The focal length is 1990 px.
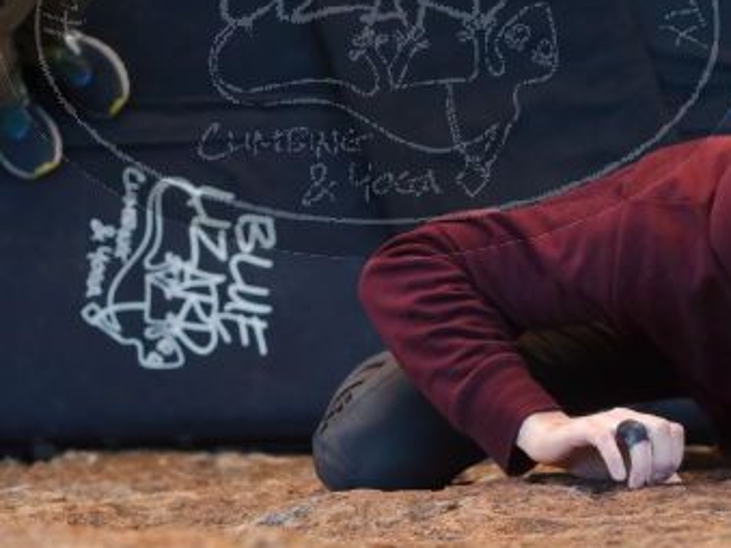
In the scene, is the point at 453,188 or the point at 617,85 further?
the point at 617,85

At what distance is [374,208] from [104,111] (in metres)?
0.79

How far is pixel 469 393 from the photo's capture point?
2606mm

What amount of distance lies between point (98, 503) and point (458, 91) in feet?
2.55

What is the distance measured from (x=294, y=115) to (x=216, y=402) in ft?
1.99

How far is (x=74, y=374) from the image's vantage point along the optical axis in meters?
3.96

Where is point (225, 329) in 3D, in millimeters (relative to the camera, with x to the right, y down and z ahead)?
(-279, 109, 3970)

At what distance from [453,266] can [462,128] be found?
273mm

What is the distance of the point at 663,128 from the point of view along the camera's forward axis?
360cm

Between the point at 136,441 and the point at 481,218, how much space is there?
1443 mm

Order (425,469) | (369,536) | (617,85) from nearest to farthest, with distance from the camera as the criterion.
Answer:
(369,536) < (425,469) < (617,85)

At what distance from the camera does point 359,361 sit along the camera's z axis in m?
3.92

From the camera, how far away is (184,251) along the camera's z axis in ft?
13.2

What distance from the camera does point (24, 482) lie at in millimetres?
3657

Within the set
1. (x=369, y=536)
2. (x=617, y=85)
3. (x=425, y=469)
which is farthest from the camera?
(x=617, y=85)

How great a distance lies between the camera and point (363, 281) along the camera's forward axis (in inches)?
109

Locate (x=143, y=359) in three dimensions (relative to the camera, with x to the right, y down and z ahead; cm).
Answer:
(-44, 17, 396)

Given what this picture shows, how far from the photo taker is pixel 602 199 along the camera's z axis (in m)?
2.68

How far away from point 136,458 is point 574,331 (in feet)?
4.41

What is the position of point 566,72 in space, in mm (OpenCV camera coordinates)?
(353, -355, 3502)

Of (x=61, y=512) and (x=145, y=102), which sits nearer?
(x=61, y=512)

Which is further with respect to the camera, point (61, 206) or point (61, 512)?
point (61, 206)

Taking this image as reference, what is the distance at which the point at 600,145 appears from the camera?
3343 mm
